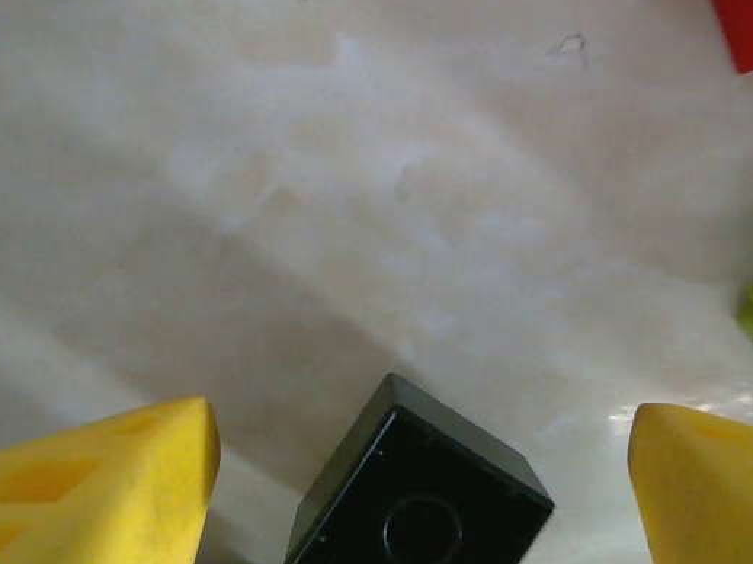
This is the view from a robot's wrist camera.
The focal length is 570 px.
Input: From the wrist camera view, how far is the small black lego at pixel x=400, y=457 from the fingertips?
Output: 0.7 centimeters.
